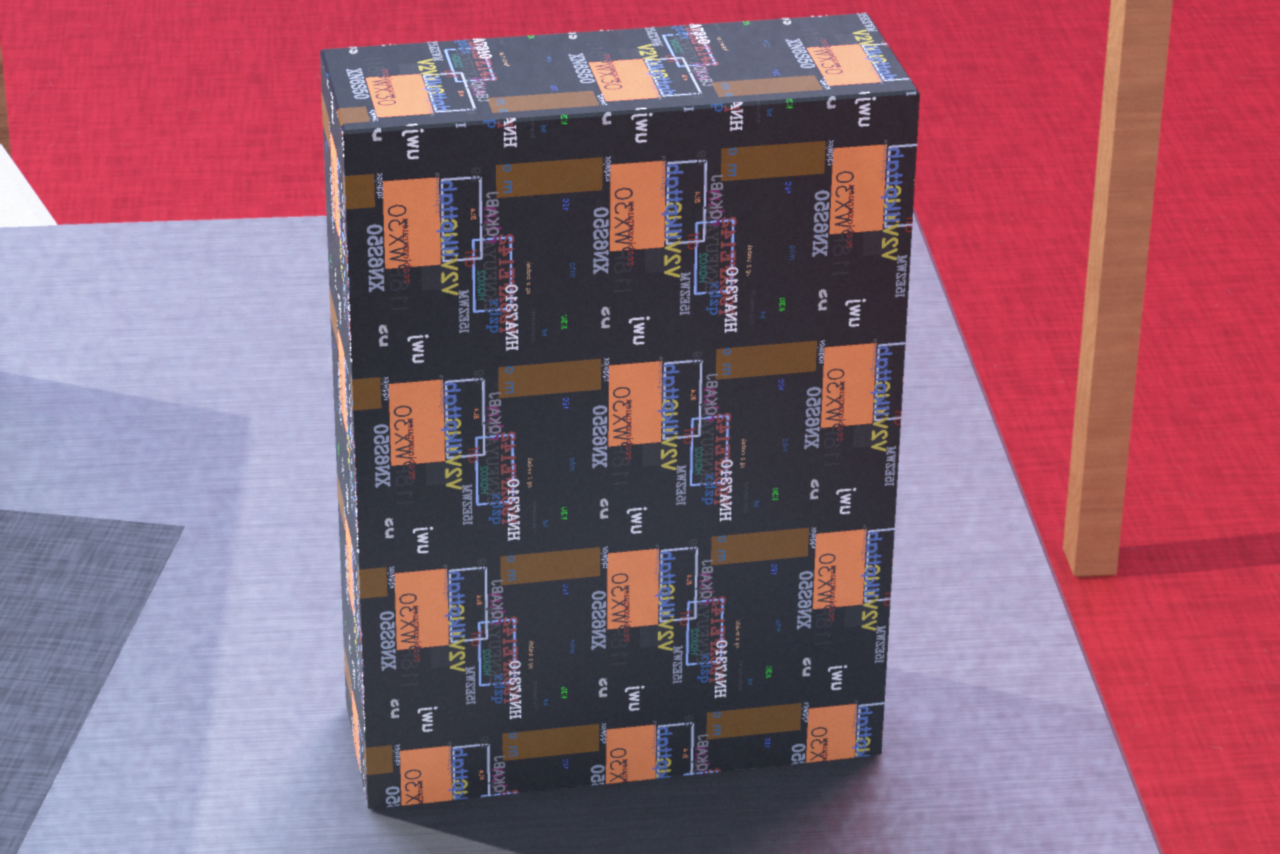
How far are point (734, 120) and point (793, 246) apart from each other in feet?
0.139

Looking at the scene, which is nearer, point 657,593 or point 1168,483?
point 657,593

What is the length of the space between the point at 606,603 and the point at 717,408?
0.068 m

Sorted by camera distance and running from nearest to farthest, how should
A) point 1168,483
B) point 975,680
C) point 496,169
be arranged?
point 496,169
point 975,680
point 1168,483

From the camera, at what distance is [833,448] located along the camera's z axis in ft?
3.060

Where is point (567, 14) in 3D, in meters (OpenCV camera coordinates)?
(-0.075, -0.427, 3.424)

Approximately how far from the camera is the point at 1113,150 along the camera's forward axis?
231.3 cm

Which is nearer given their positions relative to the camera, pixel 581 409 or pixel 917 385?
pixel 581 409

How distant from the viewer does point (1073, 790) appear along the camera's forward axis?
0.976 metres

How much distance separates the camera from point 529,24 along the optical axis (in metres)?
3.401

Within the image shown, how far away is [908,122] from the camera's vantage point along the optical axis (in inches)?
34.88

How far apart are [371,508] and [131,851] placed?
12.6 cm

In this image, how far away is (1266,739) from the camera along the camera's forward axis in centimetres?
231.3

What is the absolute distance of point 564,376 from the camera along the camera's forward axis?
904 mm

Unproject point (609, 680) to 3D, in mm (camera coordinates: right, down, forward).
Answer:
(-9, 73, 957)

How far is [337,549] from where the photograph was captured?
1.088 m

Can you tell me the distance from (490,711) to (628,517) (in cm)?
7.3
